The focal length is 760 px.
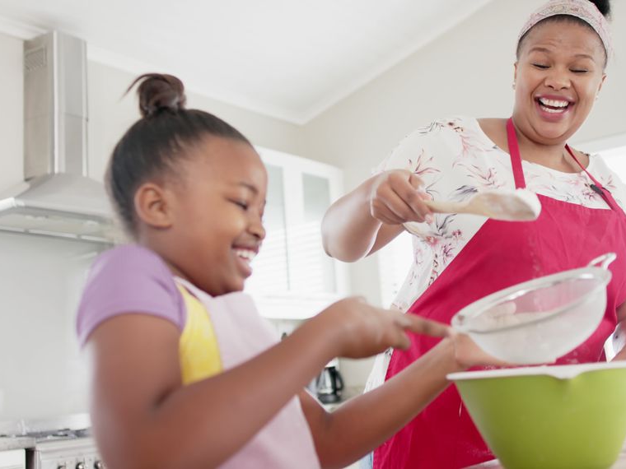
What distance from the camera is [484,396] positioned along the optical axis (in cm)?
83

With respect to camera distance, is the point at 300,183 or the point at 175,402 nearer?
the point at 175,402

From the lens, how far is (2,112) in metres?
3.42

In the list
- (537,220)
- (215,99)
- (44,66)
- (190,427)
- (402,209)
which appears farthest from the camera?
(215,99)

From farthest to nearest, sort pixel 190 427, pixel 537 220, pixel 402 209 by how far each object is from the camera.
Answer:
pixel 537 220 → pixel 402 209 → pixel 190 427

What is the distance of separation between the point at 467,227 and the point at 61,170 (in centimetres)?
249

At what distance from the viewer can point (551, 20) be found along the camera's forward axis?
144 centimetres

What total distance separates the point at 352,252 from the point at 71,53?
2575 millimetres

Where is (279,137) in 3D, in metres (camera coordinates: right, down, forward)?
(-0.22, -0.64, 5.01)

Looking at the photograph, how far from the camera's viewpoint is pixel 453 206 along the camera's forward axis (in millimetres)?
948

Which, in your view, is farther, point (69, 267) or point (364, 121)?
point (364, 121)

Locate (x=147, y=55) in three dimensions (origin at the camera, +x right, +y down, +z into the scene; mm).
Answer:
(-869, -939, 4025)

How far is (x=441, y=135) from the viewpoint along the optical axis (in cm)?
139

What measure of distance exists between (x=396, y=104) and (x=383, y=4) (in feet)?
2.45

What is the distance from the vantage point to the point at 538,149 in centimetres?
145

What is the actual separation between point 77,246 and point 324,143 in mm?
1978

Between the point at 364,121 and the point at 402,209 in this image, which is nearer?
the point at 402,209

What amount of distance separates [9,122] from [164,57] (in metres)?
0.97

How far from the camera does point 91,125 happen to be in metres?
3.77

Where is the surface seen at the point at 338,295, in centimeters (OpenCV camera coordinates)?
(16, 38, 468)

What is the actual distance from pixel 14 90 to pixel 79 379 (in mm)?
1349

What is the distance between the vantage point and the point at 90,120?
3.77 m

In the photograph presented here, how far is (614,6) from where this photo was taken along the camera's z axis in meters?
3.85
